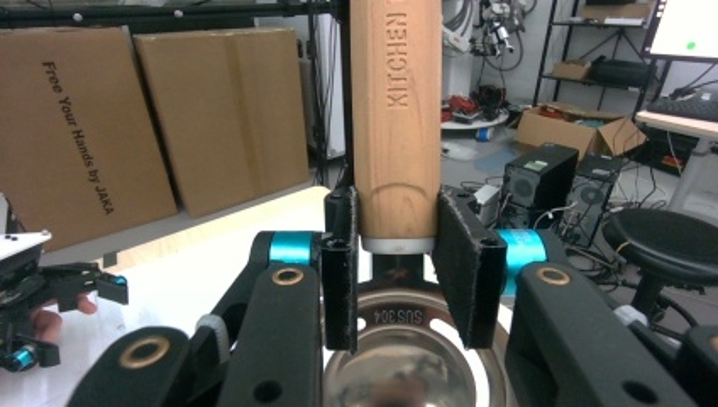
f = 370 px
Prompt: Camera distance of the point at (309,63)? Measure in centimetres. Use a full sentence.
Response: The point at (309,63) appears at a camera distance of 216.8 cm.

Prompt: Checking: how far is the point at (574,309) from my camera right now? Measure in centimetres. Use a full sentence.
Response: In this image, the depth of the point at (574,309) is roughly 5.7 cm.

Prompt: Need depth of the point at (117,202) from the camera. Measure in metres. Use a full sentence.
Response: Seen from the camera, the point at (117,202) lies at a depth of 1.816 m.

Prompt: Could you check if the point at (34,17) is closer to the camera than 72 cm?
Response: no

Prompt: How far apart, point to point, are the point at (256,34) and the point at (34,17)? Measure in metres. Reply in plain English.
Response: Straight-line distance, the point at (256,34) to the point at (34,17): 1.022 m.

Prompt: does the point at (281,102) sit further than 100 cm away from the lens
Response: yes

